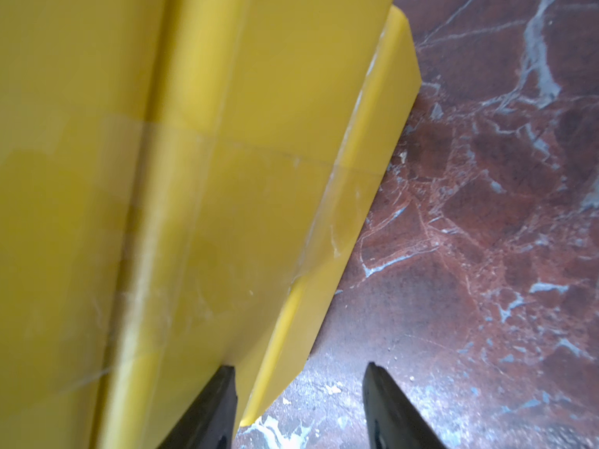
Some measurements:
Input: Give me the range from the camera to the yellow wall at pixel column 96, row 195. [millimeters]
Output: 49 millimeters
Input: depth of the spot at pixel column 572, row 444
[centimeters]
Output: 13.2 centimeters
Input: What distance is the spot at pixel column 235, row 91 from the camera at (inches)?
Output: 2.3 inches
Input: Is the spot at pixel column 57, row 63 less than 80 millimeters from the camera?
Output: Yes
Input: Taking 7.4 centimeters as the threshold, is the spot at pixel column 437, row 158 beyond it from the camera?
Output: Yes
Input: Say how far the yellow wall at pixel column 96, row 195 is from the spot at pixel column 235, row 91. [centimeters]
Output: 3.4 centimeters
